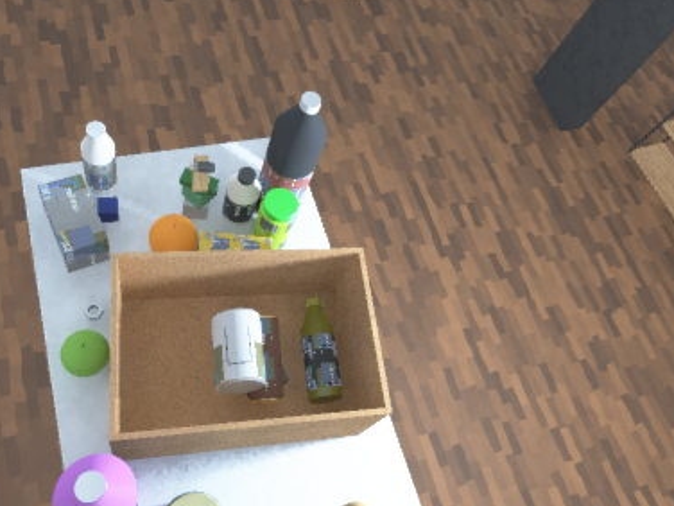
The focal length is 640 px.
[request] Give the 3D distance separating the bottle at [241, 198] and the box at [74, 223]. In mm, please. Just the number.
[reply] 269
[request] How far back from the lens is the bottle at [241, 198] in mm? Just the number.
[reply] 1096
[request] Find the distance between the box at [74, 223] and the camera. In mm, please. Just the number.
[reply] 1024
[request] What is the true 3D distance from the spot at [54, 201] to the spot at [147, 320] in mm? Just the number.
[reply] 242
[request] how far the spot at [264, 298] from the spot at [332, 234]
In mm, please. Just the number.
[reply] 851
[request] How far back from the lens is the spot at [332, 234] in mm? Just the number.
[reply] 1964
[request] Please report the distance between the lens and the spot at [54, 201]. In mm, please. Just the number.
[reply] 1031
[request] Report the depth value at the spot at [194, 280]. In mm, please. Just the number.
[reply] 1035
